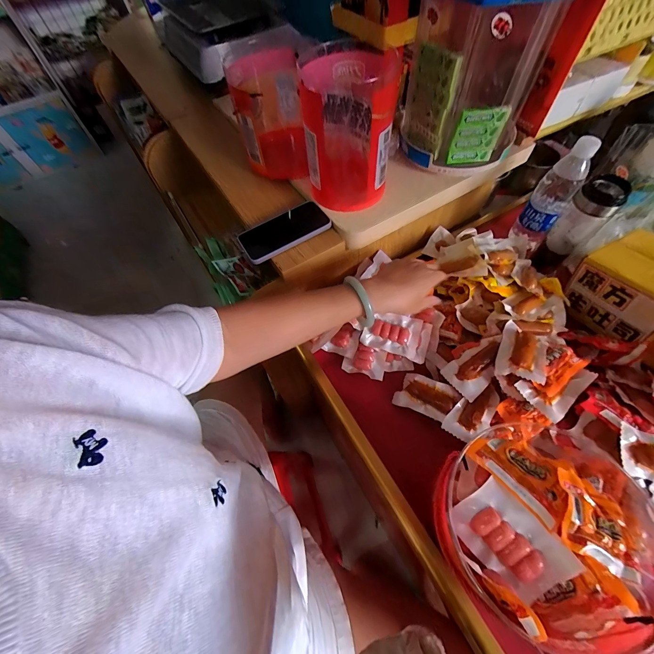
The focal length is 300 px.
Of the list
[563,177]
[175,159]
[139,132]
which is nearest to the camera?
[563,177]

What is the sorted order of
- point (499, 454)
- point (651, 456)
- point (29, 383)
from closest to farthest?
point (29, 383) → point (499, 454) → point (651, 456)

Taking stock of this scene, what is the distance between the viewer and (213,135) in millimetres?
701

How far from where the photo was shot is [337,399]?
0.515m

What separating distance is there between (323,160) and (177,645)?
0.616 m

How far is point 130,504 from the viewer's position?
20.2 centimetres

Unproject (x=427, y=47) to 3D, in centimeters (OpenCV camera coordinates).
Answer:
(15.1, -41.8, 44.2)

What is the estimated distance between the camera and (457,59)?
1.368ft

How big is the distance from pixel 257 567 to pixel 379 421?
259 mm

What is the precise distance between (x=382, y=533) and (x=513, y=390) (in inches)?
32.10

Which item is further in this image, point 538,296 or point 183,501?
point 538,296

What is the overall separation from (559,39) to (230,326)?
670 millimetres

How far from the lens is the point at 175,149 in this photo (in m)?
0.795

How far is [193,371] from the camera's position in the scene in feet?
1.053

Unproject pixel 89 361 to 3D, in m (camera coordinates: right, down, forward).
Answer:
(-0.174, 0.025, 0.216)

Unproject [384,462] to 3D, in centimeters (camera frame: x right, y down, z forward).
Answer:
(9.1, 21.5, 46.8)

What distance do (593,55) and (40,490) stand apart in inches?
35.74

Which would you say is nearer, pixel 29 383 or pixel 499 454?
pixel 29 383

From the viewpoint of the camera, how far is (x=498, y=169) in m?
0.582

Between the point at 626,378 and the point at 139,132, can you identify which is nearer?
the point at 626,378

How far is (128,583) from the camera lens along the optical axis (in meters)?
0.181

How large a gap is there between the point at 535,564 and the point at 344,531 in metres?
0.889

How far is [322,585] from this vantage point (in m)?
0.490
